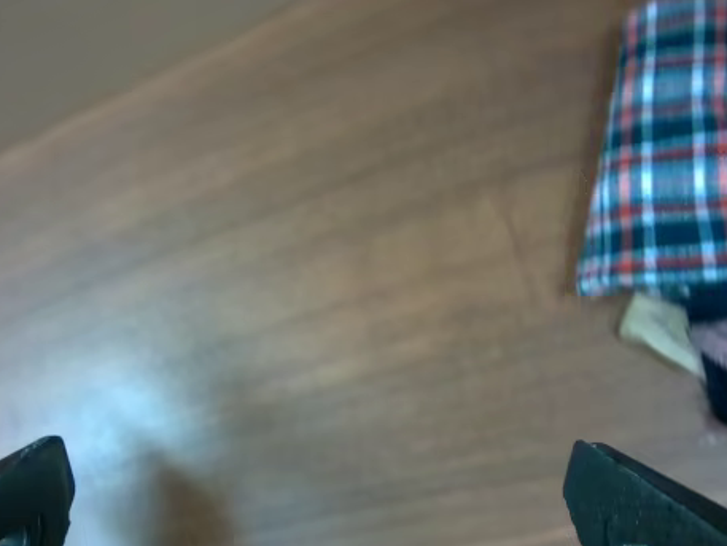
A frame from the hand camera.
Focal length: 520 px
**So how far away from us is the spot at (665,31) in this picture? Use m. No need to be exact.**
0.36 m

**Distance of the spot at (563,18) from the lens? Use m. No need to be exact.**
0.42 m

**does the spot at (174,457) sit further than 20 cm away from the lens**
yep

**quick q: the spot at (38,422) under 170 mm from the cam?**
nope

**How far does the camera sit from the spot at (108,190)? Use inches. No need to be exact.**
20 in

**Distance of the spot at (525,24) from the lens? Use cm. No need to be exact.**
43 cm

